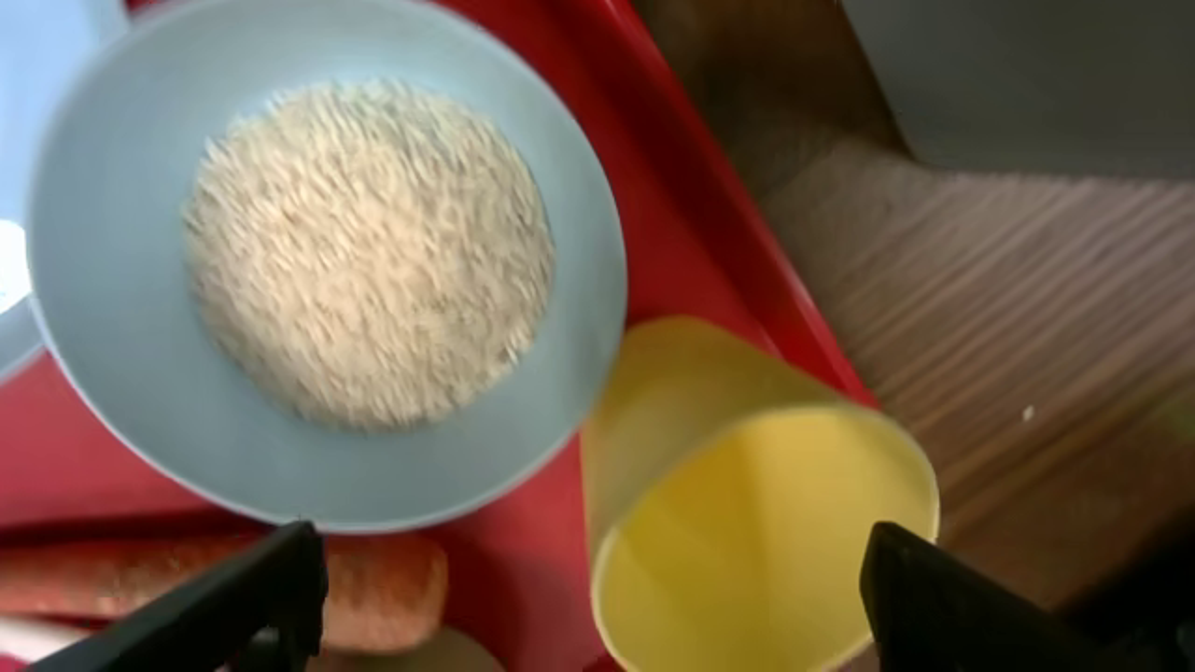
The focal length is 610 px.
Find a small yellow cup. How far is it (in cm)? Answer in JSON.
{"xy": [766, 504], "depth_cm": 18.0}
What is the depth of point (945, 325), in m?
0.216
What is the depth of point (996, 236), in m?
0.206
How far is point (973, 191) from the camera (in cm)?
19.8
